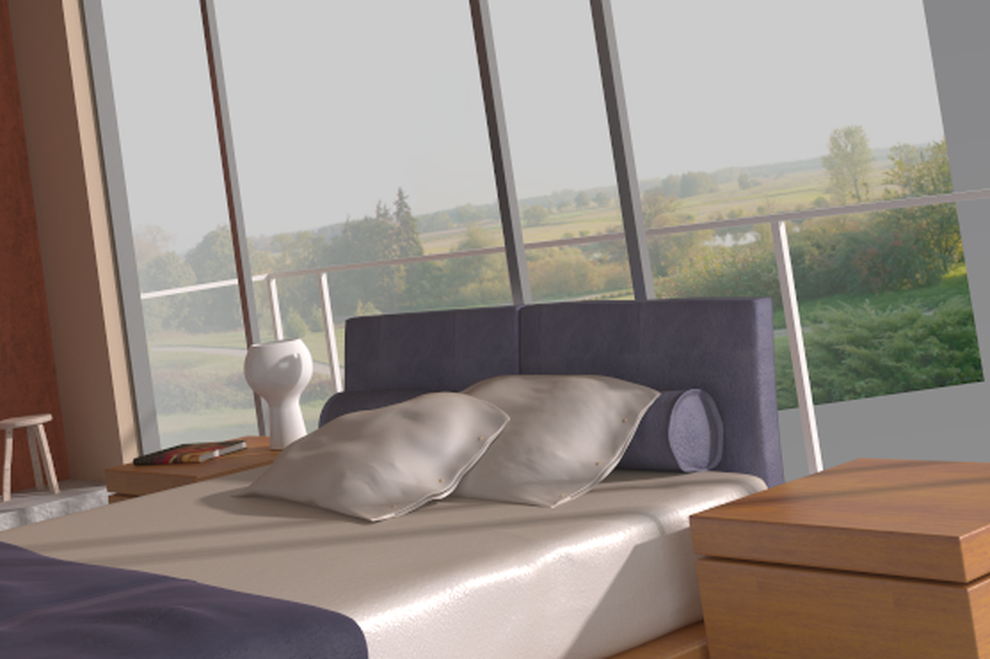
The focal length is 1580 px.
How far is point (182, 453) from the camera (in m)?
5.191
